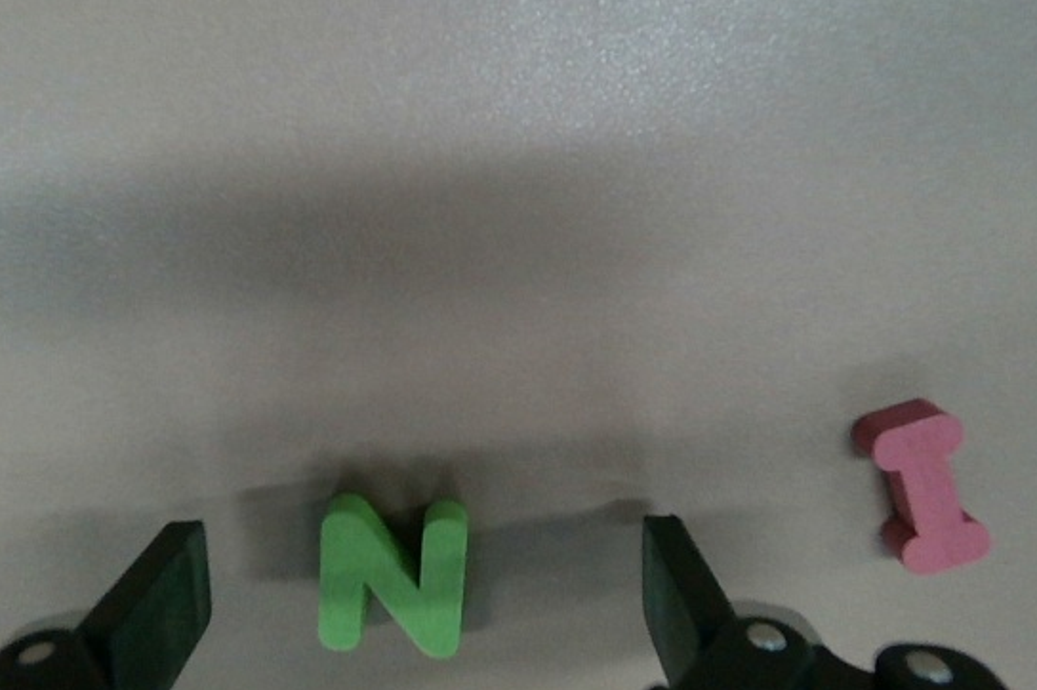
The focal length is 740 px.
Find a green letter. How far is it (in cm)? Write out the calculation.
Position in the image: (363, 559)
Edges: (320, 570), (464, 581)
Apparent size = √((464 − 320)² + (581 − 570)²) = 144 px
True size ≈ 2.9 cm
Depth = focal length × true size ÷ apparent size = 740 × 2.9 ÷ 144 = 14.9 cm
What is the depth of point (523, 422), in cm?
14.7
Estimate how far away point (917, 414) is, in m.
0.14
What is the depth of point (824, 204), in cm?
13.9
